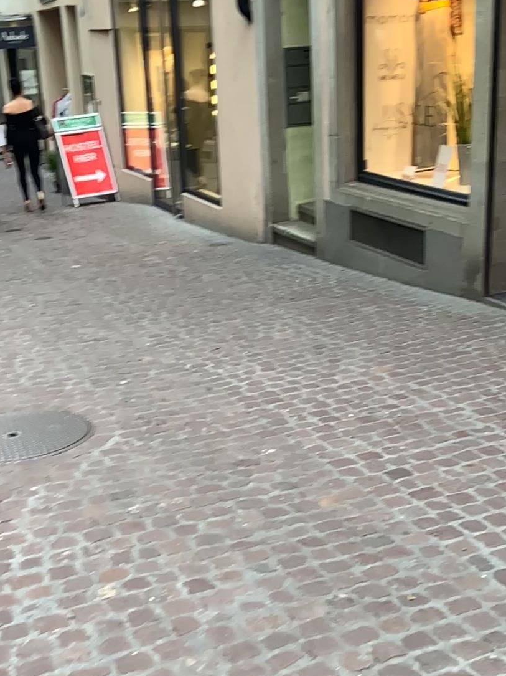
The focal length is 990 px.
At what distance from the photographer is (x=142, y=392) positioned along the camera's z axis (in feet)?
16.3

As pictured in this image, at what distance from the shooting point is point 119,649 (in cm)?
269

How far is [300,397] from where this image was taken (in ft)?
15.6

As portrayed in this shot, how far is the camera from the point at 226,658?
2.62 meters

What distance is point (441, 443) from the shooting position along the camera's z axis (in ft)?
13.3

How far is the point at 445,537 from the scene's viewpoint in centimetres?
326

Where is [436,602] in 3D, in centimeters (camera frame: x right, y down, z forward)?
(54, 77, 285)

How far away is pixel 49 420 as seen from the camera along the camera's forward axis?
183 inches

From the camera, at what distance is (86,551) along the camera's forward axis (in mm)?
3299

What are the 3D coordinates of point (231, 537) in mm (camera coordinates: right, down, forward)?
(-74, 680, 3360)

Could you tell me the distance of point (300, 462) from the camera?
13.1ft
